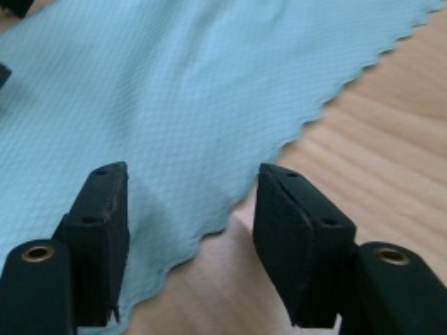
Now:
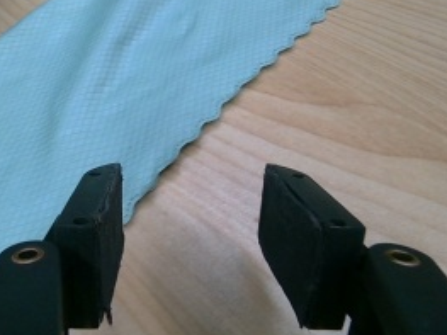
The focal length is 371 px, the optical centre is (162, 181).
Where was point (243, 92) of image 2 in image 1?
[344, 93]
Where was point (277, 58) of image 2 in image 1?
[379, 59]
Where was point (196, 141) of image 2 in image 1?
[295, 142]
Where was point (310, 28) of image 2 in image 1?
[412, 30]
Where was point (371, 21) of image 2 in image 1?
out of view
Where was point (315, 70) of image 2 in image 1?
[420, 78]
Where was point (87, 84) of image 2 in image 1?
[166, 62]
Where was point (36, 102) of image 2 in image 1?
[107, 76]
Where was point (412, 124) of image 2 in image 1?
out of view
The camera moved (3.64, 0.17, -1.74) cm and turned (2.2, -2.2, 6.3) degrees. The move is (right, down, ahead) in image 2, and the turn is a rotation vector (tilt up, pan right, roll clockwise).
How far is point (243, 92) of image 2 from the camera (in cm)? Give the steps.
In image 1: (344, 93)
Lens distortion: small
Corrected for the turn = (344, 93) rotated by (-2.2, 2.2, -6.3) degrees = (350, 86)
Parallax in x = 350 - 243 = 107 px
Pixels from centre = 350 - 162 = 188 px
Depth = (focal length * move right - pixels from centre * move ahead) / parallax = (371 * 3.64 - 188 * (-1.74)) / 107 = (1350.44 - (-327.12)) / 107 = 1677.56 / 107 = 15.7 cm
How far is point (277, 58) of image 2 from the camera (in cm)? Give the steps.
In image 1: (379, 59)
Lens distortion: small
Corrected for the turn = (379, 59) rotated by (-2.2, 2.2, -6.3) degrees = (381, 48)
Parallax in x = 381 - 277 = 104 px
Pixels from centre = 381 - 162 = 219 px
Depth = (focal length * move right - pixels from centre * move ahead) / parallax = (371 * 3.64 - 219 * (-1.74)) / 104 = (1350.44 - (-381.06)) / 104 = 1731.5 / 104 = 16.6 cm
